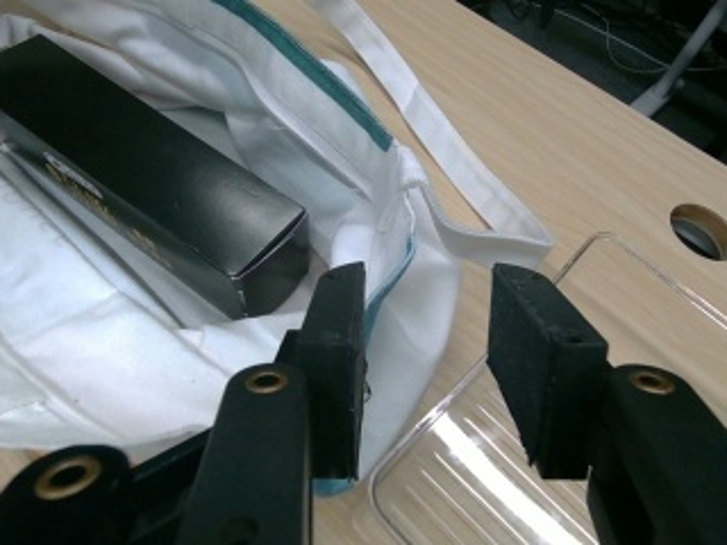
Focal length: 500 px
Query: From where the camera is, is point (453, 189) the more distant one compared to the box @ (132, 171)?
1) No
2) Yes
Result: 2) Yes
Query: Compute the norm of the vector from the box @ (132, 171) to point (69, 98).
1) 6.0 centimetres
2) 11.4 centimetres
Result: 1) 6.0 centimetres
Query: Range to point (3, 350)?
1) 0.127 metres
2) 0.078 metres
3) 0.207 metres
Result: 3) 0.207 metres
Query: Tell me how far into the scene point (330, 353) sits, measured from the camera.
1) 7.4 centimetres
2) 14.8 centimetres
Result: 1) 7.4 centimetres
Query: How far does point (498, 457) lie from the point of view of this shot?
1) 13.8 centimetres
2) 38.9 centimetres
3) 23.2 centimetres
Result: 3) 23.2 centimetres
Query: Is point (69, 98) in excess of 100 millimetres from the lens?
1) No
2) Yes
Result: 2) Yes
